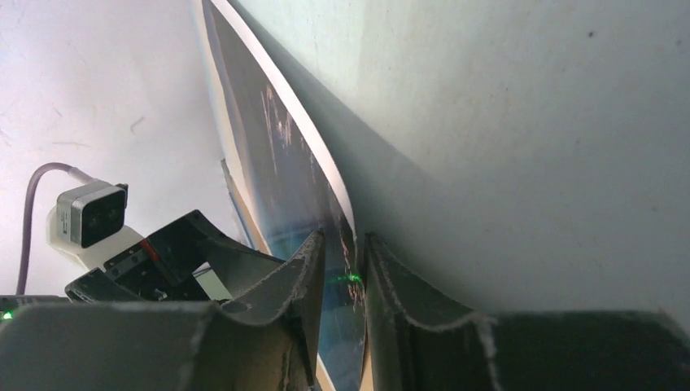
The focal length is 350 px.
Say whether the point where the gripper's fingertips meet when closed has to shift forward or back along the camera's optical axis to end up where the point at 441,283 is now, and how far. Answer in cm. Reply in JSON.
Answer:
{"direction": "back", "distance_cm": 4.4}

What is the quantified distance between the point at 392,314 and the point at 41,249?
786 millimetres

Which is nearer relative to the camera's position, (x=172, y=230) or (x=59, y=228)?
(x=59, y=228)

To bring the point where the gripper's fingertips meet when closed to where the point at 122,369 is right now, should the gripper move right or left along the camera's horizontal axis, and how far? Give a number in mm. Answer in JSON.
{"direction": "left", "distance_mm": 17}

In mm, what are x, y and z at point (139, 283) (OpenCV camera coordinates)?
(-174, 74, 291)

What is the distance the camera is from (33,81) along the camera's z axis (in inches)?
17.69

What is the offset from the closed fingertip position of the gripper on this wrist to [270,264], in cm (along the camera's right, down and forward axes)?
(-7.1, 4.7, 17.7)

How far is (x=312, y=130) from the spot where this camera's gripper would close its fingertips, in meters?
0.047

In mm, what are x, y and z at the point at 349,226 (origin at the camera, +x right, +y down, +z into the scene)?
(1, 12, 144)

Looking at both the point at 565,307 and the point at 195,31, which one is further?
the point at 195,31

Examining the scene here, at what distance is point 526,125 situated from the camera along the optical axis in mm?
63

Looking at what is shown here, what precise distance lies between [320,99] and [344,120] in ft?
0.069

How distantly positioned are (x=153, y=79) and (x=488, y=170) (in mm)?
573

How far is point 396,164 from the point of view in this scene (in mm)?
109

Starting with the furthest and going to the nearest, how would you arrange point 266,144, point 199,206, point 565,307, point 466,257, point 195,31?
point 199,206 → point 195,31 → point 266,144 → point 466,257 → point 565,307

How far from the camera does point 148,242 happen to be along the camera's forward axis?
0.303 metres

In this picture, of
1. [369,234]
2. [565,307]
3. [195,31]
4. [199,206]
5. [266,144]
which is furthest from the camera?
[199,206]

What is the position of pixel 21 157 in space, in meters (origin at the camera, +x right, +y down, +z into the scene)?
(-0.477, -0.055, 0.507)

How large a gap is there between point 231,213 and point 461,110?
79.4cm

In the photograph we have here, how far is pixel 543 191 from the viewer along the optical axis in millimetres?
64

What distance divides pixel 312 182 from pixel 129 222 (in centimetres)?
65.4

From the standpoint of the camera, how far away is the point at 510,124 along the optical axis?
0.066 metres

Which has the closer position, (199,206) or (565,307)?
(565,307)

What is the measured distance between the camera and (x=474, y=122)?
74 mm

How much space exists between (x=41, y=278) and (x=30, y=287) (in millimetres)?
30

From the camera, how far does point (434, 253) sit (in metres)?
0.104

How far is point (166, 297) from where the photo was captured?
300mm
